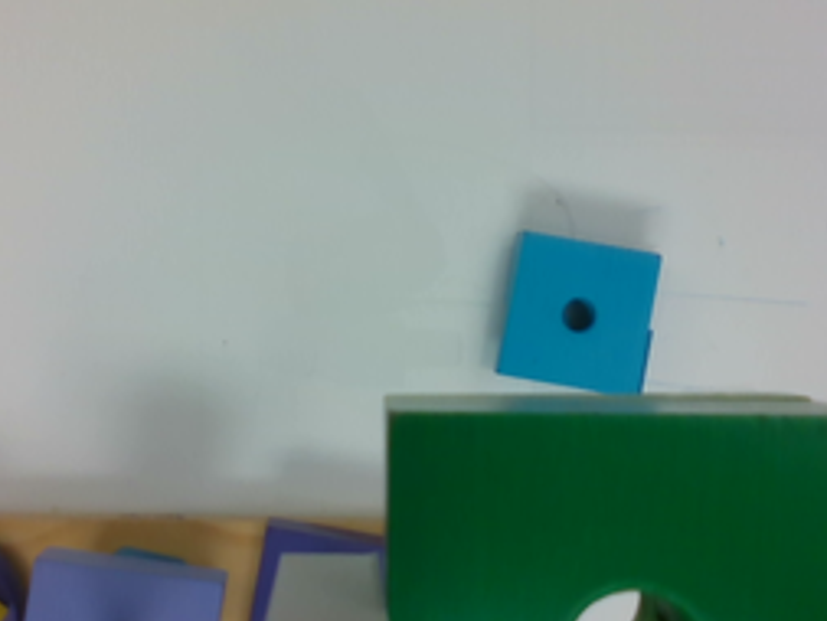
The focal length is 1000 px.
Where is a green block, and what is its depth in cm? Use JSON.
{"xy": [727, 508], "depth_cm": 10.7}
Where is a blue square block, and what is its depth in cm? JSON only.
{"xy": [583, 295], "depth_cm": 47.8}
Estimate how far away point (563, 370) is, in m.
0.480
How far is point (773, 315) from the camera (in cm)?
50.8
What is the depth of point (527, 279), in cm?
47.8
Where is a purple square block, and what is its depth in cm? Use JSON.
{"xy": [289, 537], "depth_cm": 46.3}
